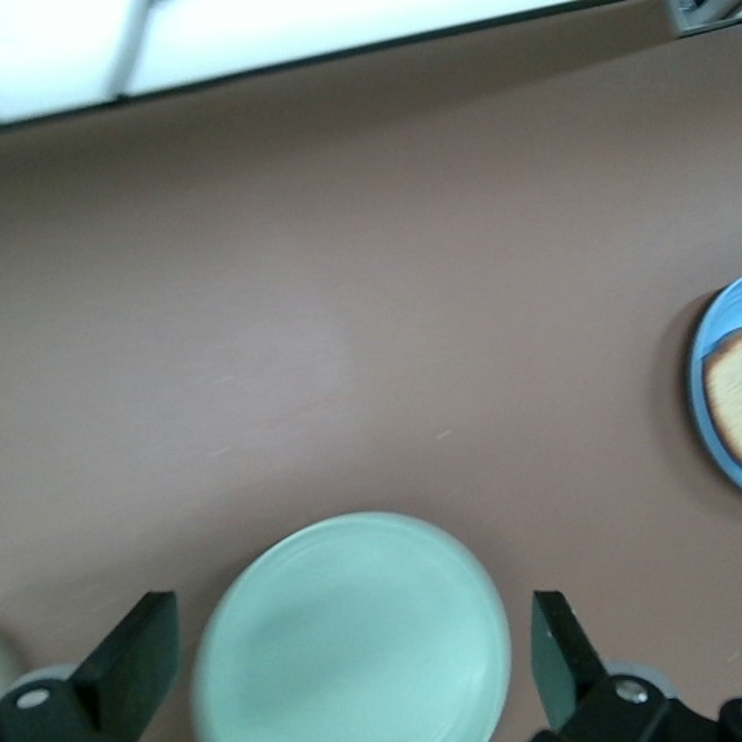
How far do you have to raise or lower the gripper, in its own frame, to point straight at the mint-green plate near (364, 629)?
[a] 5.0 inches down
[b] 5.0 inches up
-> [a]
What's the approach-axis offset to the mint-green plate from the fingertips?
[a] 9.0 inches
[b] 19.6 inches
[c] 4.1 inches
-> [a]
